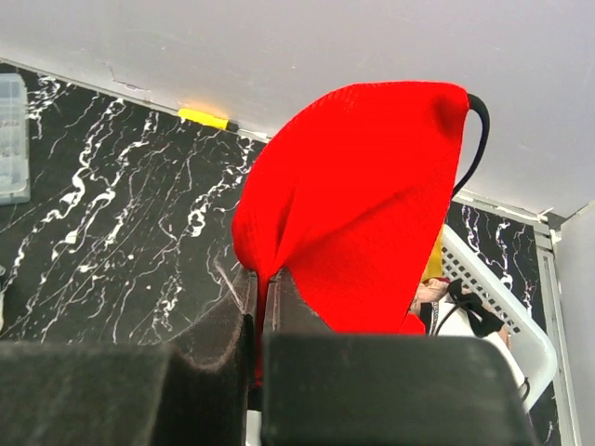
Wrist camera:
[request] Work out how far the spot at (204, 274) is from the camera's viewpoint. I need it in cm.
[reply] Its depth is about 52.4 cm.
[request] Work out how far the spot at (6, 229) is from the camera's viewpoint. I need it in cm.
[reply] Its depth is about 49.4 cm.
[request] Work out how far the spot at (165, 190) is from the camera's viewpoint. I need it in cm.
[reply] Its depth is about 57.5 cm.
